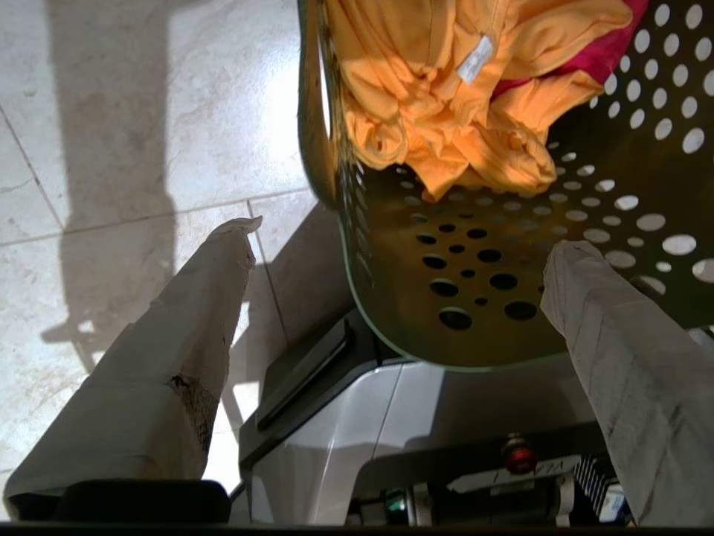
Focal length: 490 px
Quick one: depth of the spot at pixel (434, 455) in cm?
38.7 cm
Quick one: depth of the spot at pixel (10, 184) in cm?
52.6 cm
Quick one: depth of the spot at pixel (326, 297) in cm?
61.8 cm
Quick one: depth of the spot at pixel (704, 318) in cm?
24.5 cm
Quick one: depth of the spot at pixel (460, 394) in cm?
35.8 cm
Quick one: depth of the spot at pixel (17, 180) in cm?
52.4 cm
